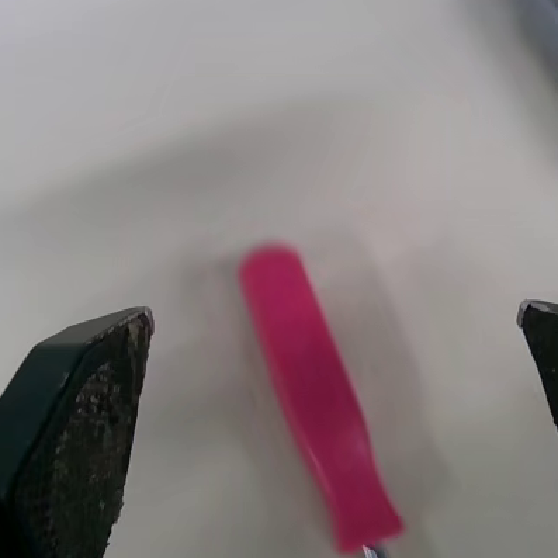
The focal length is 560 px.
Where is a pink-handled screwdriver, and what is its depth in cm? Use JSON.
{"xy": [321, 436], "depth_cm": 14.2}
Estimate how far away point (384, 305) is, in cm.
17.7
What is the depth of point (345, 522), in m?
0.131
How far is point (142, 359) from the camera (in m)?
0.100
